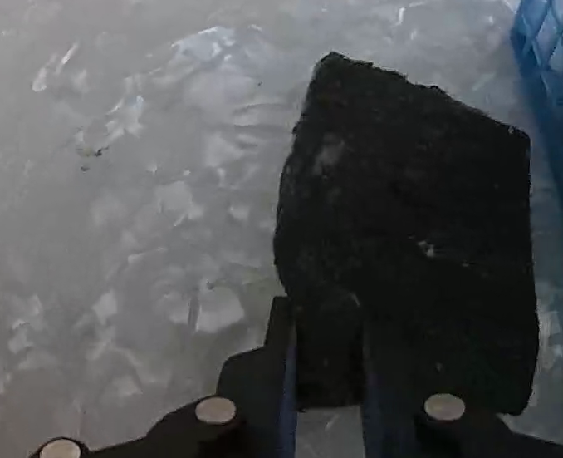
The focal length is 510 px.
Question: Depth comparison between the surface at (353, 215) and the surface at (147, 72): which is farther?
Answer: surface at (147, 72)

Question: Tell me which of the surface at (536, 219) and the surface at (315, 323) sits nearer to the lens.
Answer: surface at (315, 323)

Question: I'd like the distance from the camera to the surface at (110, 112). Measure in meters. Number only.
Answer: 0.147

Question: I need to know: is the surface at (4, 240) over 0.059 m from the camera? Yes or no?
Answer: Yes

